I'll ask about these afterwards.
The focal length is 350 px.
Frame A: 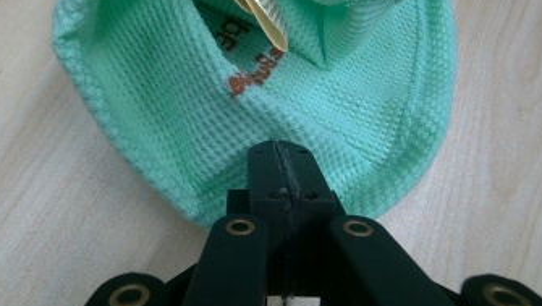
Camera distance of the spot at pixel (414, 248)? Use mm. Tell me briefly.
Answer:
Close to 119 mm.
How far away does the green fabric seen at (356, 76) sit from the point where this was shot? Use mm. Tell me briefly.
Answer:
It's 115 mm away.
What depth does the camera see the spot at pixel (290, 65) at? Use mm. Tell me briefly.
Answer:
Maybe 109 mm.
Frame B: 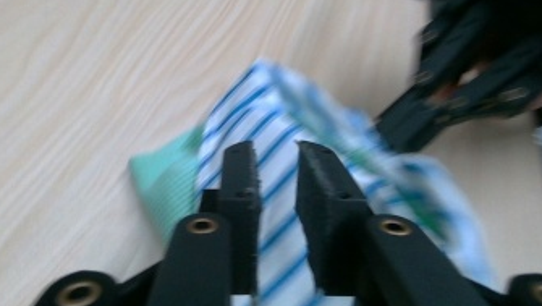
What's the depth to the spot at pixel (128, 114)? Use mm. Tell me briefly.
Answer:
Its depth is about 220 mm.
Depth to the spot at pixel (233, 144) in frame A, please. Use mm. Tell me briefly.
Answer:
The depth is 93 mm.
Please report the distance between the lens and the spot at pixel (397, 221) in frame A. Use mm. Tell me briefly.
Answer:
Somewhere near 113 mm.
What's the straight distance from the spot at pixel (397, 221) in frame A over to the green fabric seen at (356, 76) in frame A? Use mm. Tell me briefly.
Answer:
Estimated: 47 mm.
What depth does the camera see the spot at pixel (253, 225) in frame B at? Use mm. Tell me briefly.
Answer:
I'd say 75 mm.
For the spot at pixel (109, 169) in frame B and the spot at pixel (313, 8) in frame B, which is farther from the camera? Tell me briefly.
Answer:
Farther: the spot at pixel (313, 8) in frame B
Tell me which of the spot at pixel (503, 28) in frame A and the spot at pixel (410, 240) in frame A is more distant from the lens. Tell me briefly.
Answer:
The farther one is the spot at pixel (503, 28) in frame A.
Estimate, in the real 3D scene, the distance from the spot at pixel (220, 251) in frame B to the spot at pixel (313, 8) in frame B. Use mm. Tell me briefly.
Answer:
Best guess: 311 mm.
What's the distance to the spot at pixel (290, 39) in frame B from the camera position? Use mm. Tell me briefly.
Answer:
It's about 295 mm away.
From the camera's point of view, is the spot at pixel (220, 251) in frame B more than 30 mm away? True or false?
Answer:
true
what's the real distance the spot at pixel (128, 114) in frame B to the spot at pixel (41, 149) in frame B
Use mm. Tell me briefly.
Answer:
Somewhere around 54 mm.
